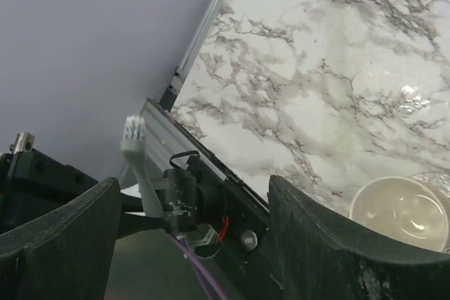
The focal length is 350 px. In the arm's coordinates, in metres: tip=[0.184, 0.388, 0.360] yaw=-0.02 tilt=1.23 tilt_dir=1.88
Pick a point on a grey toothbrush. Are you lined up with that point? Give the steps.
Grey toothbrush: at (133, 144)
Where the gripper would land if lowered straight down: (405, 202)
Gap right in the picture ~ -0.014 m
Gap up in the picture ~ 0.017 m
Picture right, in the arm's axes = (cos(yaw), sin(yaw)) = (cos(-0.02), sin(-0.02)) = (1.000, -0.020)
Picture up, in the arm's axes = (-sin(yaw), cos(yaw)) = (0.020, 1.000)
Move = gap right * picture right + gap up * picture up = -0.014 * (1.000, -0.020) + 0.017 * (0.020, 1.000) = (-0.014, 0.017) m
Target = tip + move = (0.184, 0.388) + (-0.014, 0.017) = (0.170, 0.405) m
Length of the move = sqrt((-0.014)**2 + 0.017**2) = 0.022 m
Lined up (within 0.02 m)? 0.022 >= 0.02, so no
